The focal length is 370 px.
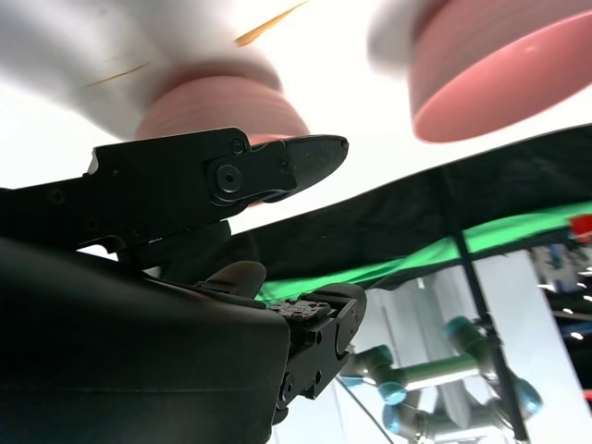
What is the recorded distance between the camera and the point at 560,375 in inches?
60.30

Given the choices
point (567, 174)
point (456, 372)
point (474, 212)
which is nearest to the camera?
point (567, 174)

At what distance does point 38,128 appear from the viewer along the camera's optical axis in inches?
9.69

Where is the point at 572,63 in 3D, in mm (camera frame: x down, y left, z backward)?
(-94, -159, -209)

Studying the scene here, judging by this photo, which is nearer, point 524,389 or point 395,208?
point 395,208

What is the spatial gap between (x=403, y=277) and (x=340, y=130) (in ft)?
3.195

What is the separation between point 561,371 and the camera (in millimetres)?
1531

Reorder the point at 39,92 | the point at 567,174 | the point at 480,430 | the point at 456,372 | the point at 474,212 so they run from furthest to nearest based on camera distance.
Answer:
1. the point at 480,430
2. the point at 456,372
3. the point at 474,212
4. the point at 567,174
5. the point at 39,92

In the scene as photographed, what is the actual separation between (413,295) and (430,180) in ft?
3.125

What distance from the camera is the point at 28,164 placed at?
284mm

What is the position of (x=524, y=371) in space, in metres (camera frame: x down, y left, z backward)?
(0.640, -0.986, -1.568)

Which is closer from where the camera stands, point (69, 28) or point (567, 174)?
point (69, 28)

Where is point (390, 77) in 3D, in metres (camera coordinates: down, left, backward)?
(-0.120, -0.075, -0.295)

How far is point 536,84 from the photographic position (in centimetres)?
22.6

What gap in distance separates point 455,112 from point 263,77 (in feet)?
0.443

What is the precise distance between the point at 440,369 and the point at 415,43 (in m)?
1.215

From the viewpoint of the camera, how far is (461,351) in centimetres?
126.5

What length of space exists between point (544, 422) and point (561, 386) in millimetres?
169

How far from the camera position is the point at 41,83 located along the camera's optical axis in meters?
0.209

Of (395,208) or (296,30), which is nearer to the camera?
(296,30)

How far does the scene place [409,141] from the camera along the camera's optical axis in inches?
17.44

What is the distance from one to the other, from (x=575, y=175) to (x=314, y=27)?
25.59 inches

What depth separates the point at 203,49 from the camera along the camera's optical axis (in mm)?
218
